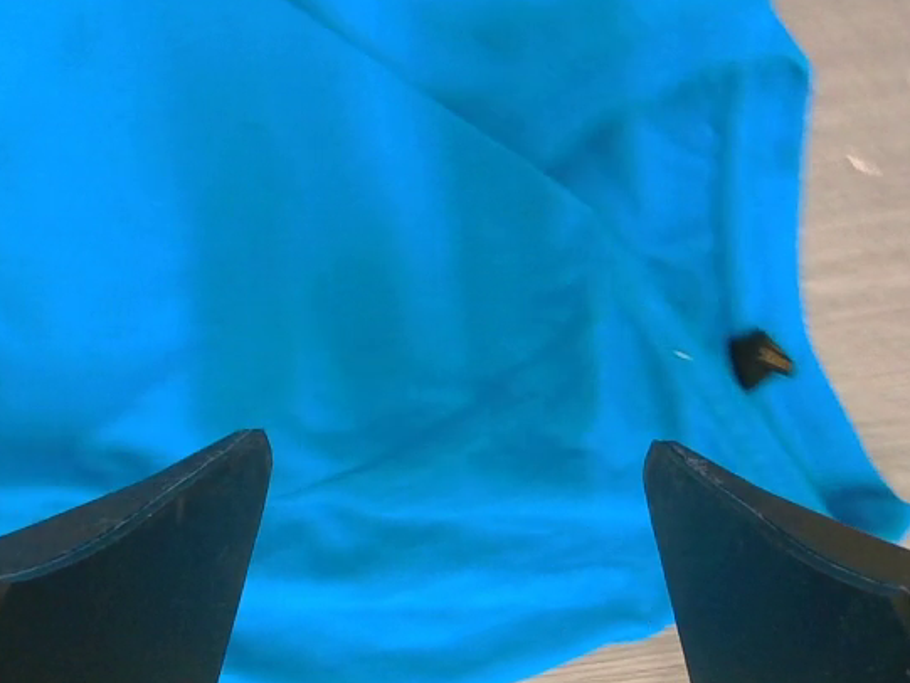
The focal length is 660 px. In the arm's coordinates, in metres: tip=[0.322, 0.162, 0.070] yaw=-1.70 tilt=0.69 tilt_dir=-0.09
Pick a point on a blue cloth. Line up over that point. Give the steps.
Blue cloth: pixel (449, 231)
Where the gripper would land: (459, 409)
Offset right in the picture ≈ -0.004 m
Offset up in the picture ≈ 0.051 m
Picture right, in the arm's axes = (cos(yaw), sin(yaw)) = (cos(-1.70), sin(-1.70)) = (-0.129, -0.992)
Picture up, in the arm's axes = (-sin(yaw), cos(yaw)) = (0.992, -0.129)
Move = offset right × picture right + offset up × picture up = -0.004 × (-0.129, -0.992) + 0.051 × (0.992, -0.129) = (0.051, -0.003) m
Target = tip + move = (0.322, 0.162) + (0.051, -0.003) = (0.373, 0.159) m
Length of the move = √(0.051² + (-0.003)²) = 0.051 m
Lined up before moving (within 0.02 m)? 0.051 ≥ 0.02, so no
